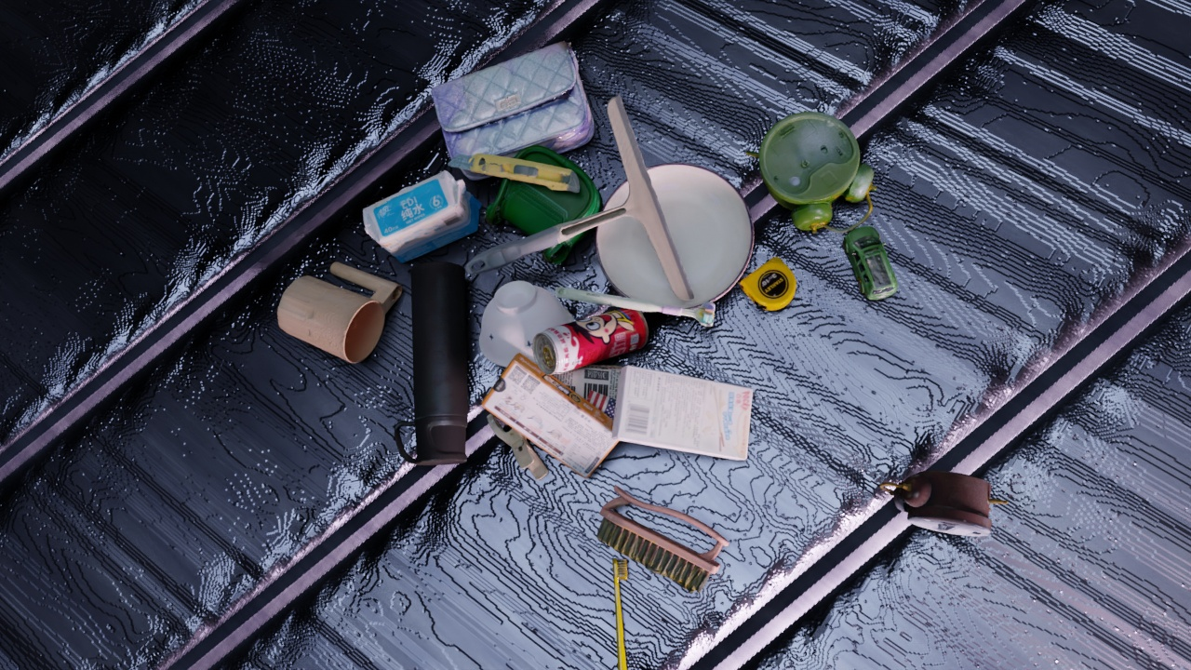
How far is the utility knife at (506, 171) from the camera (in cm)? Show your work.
Edges: (452, 158), (579, 186)
Real size across the view ~ 16.0 cm
Size in pixels = sqrt((579 - 452)**2 + (186 - 158)**2) = 130 px
Focal length ~ 850 px
Depth = focal length * real size / size in pixels = 850 * 16.0 / 130 = 104.6 cm
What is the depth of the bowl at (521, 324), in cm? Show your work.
Edges: (484, 356), (553, 291)
Real size across the view ~ 11.2 cm
Size in pixels = sqrt((553 - 484)**2 + (356 - 291)**2) = 95 px
Depth = focal length * real size / size in pixels = 850 * 11.2 / 95 = 100.2 cm
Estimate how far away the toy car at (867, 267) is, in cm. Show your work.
Edges: (856, 227), (884, 299)
Real size across the view ~ 9.1 cm
Size in pixels = sqrt((884 - 856)**2 + (299 - 227)**2) = 77 px
Depth = focal length * real size / size in pixels = 850 * 9.1 / 77 = 100.5 cm
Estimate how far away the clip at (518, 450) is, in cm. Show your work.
Edges: (490, 413), (540, 479)
Real size across the view ~ 9.9 cm
Size in pixels = sqrt((540 - 490)**2 + (479 - 413)**2) = 83 px
Depth = focal length * real size / size in pixels = 850 * 9.9 / 83 = 101.4 cm
